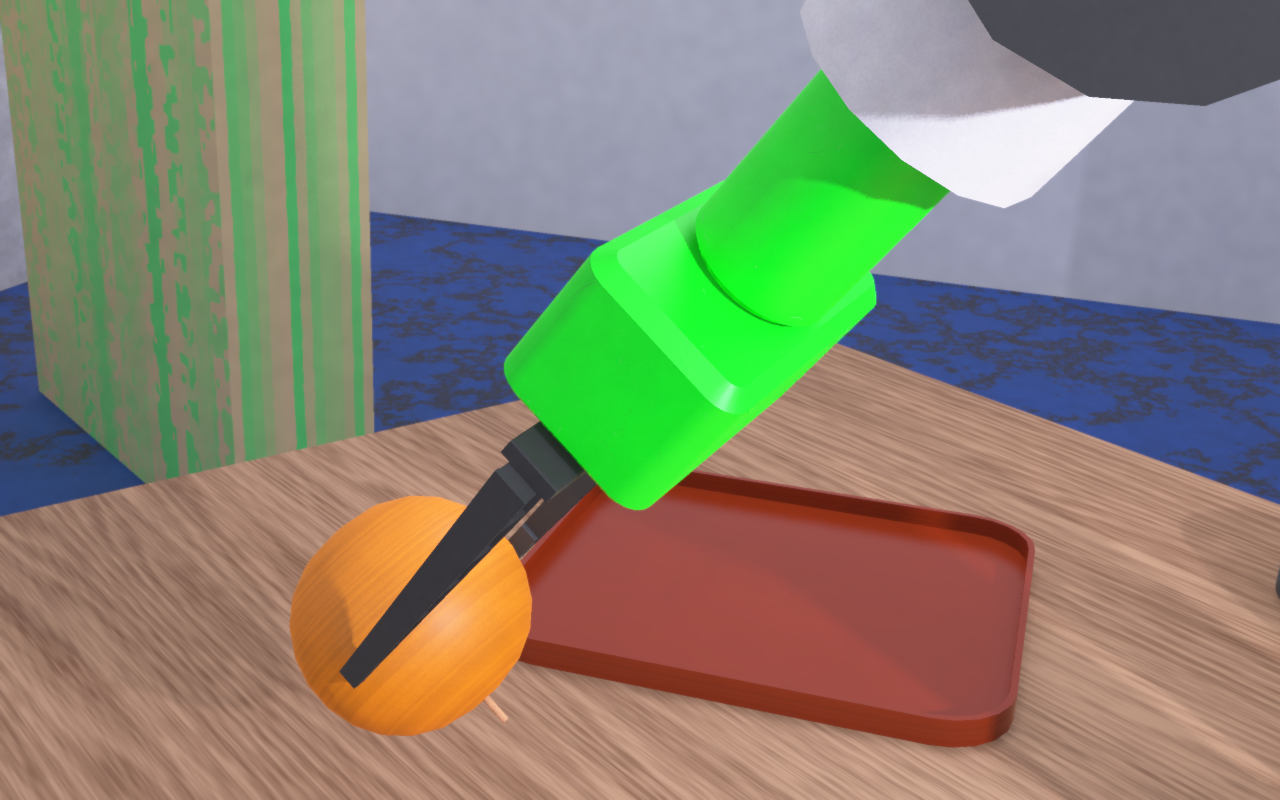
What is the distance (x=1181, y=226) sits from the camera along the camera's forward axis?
11.525ft

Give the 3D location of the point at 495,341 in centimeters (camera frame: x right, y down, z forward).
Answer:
(-31.1, -12.6, 311.7)

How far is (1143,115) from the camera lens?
11.355 ft

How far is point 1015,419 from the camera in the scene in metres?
0.94

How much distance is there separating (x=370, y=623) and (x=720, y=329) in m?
0.17

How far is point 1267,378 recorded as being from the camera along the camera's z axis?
3109 millimetres

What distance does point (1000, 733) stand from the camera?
590 mm

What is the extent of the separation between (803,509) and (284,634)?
0.947ft

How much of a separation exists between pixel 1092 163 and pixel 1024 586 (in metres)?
3.06

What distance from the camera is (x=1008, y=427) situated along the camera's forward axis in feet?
3.04

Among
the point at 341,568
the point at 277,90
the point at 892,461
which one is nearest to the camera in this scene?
the point at 341,568

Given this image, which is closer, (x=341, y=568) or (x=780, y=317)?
(x=780, y=317)

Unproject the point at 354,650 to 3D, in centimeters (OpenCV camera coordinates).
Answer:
(-8.9, 7.8, 45.3)

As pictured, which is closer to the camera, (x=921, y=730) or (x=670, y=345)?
(x=670, y=345)

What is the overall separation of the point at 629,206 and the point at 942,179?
3.67m

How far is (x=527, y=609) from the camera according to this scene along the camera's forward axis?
48.5 cm

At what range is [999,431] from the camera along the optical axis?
92.0 centimetres
